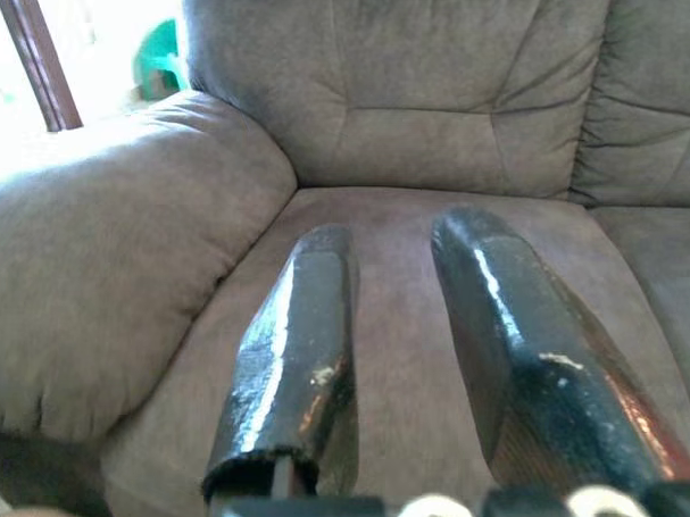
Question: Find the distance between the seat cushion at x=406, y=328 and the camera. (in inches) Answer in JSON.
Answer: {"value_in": 17.3}

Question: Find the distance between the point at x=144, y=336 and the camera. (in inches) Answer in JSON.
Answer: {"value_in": 15.7}

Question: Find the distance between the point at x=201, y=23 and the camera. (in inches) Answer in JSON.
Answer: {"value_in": 28.4}

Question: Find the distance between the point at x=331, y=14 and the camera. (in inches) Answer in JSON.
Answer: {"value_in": 26.7}

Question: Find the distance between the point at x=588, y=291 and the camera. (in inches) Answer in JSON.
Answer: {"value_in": 19.2}

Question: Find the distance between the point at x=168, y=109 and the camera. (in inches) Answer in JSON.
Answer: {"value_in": 27.1}

